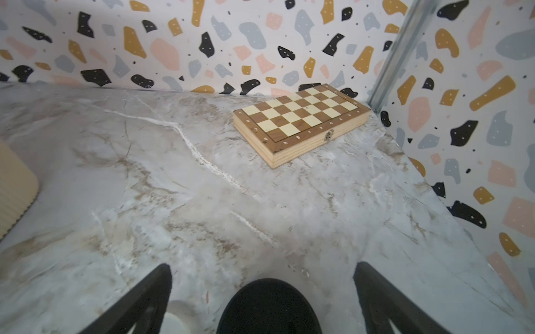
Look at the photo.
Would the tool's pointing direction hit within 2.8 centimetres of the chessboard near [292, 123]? no
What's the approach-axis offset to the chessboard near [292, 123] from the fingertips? 0.245 metres
